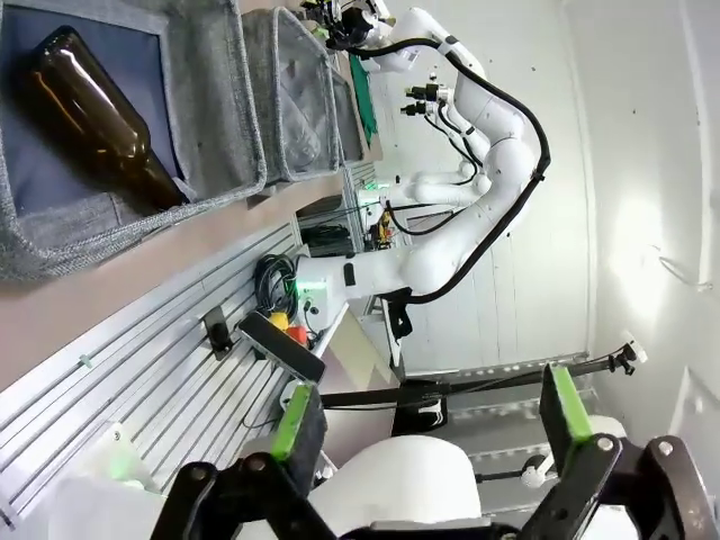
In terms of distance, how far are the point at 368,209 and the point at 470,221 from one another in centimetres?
125.6

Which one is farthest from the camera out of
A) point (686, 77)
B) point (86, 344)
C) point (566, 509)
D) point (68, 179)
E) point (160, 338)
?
point (686, 77)

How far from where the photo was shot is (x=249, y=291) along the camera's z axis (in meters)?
0.81

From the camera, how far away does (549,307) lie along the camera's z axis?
371.5cm

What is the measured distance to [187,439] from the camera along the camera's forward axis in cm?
53.1

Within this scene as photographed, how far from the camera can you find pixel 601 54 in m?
2.41

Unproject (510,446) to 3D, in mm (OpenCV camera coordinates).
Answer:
(1228, 1392, 3003)

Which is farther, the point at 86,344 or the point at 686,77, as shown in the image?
the point at 686,77

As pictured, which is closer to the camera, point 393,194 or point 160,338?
point 160,338

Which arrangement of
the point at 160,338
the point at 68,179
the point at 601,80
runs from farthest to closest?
the point at 601,80 > the point at 160,338 > the point at 68,179

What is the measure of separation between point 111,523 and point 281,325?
551mm

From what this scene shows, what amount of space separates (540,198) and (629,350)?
10.390ft

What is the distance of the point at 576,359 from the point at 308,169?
407.2 cm

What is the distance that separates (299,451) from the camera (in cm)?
10.8

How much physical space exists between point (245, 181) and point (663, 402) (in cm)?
306.7

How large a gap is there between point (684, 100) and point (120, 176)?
255.5 centimetres

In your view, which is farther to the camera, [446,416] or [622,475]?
[446,416]

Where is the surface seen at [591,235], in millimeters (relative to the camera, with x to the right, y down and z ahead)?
(2145, -381, 3372)

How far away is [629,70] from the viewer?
2.10m

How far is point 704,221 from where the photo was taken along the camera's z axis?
5.379 feet

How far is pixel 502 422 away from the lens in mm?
3240

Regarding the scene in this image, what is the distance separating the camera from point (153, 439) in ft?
1.51

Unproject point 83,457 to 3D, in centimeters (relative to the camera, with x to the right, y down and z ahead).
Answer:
(-29.7, 19.4, 33.5)
